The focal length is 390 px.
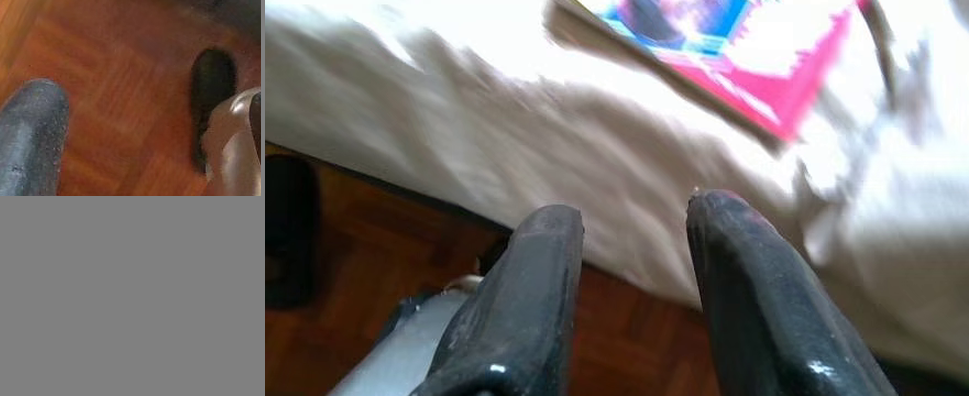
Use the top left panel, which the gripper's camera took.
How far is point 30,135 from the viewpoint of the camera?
0.072m

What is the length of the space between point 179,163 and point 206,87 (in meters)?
0.148

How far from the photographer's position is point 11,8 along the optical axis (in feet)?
2.281

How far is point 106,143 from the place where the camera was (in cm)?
70.7

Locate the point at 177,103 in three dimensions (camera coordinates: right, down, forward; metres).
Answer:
(0.081, 0.010, 0.684)

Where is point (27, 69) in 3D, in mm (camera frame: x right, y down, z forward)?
(-187, -52, 697)

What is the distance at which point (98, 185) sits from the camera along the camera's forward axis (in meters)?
0.715

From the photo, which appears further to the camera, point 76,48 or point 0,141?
point 76,48

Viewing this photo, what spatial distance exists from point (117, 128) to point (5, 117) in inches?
24.70

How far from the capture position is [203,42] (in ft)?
2.208

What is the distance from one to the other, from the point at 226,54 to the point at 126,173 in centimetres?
27.7

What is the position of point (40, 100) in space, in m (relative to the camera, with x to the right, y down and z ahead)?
(-0.020, 0.000, 0.086)

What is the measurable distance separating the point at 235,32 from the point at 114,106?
0.248 metres

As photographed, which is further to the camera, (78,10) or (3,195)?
(78,10)

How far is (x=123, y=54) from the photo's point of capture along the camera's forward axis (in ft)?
2.230

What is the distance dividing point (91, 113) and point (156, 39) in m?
0.176

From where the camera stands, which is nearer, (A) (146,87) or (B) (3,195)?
(B) (3,195)

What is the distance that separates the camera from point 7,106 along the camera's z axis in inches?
3.21

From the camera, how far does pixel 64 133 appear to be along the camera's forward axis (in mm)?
97

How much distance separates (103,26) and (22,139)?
631 mm

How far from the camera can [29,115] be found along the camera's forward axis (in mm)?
77
